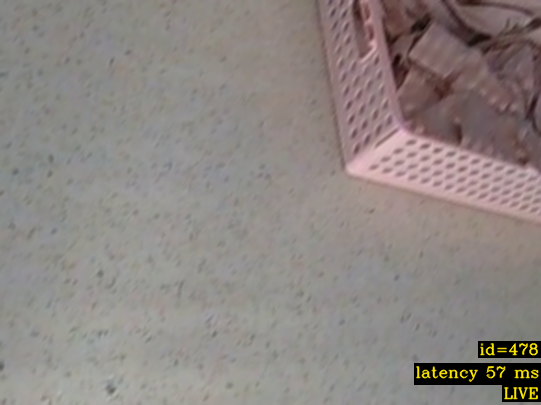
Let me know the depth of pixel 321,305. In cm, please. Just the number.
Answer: 54.0
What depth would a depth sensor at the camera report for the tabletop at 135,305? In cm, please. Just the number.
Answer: 45.6
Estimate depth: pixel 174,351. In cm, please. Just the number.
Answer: 45.6
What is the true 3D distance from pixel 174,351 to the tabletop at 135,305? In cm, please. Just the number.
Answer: 3.8
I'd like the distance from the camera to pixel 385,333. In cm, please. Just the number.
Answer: 56.1
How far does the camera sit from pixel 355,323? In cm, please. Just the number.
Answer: 55.0
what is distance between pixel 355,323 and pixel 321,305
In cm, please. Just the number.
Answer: 3.2
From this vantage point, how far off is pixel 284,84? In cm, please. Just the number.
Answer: 63.1
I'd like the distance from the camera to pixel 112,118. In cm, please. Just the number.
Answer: 51.4
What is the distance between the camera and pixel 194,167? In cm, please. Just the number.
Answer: 53.4
